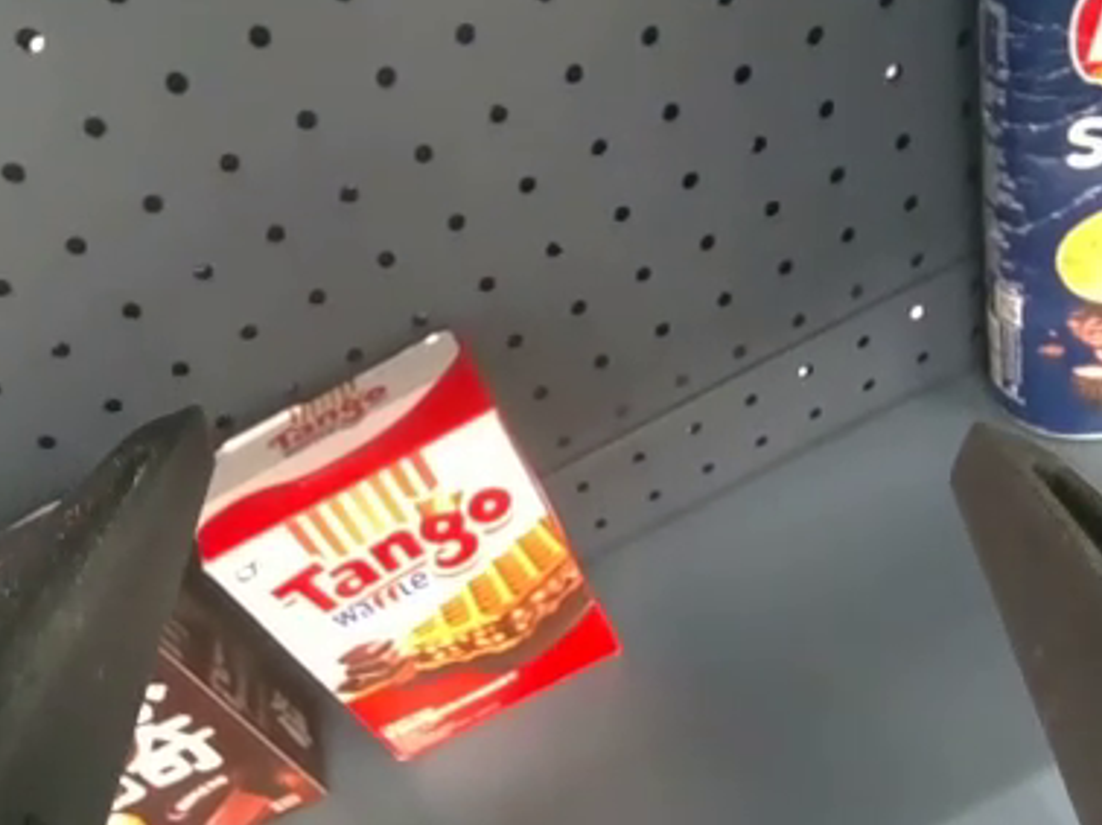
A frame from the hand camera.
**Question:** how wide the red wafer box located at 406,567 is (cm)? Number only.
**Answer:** 9.9

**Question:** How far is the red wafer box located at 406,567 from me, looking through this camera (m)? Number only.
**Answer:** 0.307

